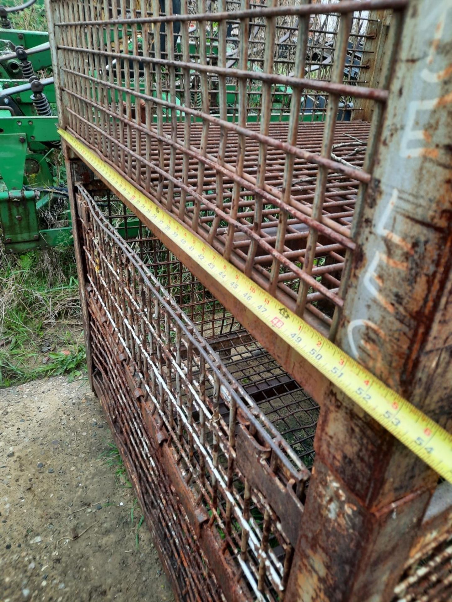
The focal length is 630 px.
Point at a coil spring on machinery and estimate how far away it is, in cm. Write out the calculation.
Position in the image: (40, 98)
Edge pixels: (33, 79), (45, 116)
Apparent span = sqrt((45 - 33)**2 + (116 - 79)**2) = 39 px
True span ~ 14.0 cm
Distance from the camera = focal length * true span / apparent span = 630 * 14.0 / 39 = 226.2 cm
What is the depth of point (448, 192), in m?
0.687
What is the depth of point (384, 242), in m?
0.722
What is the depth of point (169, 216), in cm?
100.6
